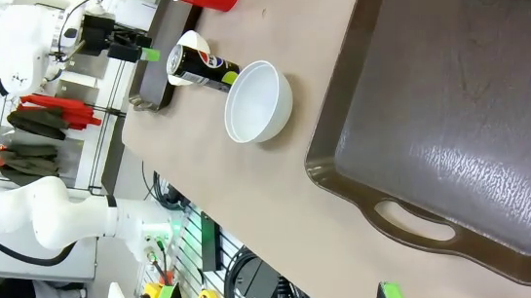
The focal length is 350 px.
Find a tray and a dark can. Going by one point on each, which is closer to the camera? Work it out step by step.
Tray: pixel (450, 120), depth ≈ 29.5 cm
Dark can: pixel (202, 68), depth ≈ 52.1 cm
Compare the depths: 29.5 < 52.1
Answer: tray
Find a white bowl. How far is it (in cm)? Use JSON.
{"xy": [260, 100], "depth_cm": 51.3}
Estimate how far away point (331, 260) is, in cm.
38.7
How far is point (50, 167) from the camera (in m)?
3.55
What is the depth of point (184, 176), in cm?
67.9
